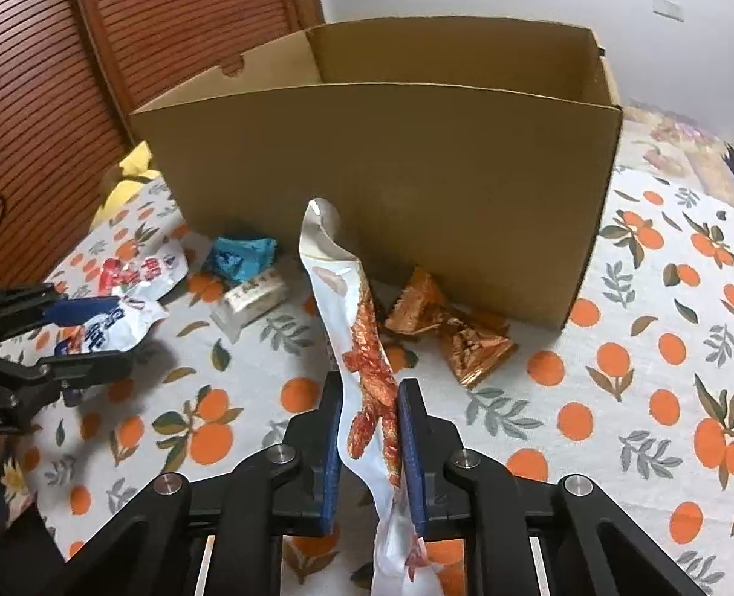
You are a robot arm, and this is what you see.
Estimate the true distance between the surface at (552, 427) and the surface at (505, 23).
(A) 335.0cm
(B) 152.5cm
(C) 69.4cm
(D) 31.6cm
D
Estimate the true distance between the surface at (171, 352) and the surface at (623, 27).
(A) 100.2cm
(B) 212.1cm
B
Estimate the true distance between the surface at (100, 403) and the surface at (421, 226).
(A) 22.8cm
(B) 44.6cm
A
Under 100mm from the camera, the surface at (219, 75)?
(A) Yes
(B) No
B
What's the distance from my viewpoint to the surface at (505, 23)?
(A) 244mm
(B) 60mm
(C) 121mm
A
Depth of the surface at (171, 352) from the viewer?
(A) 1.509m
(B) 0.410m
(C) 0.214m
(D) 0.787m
C
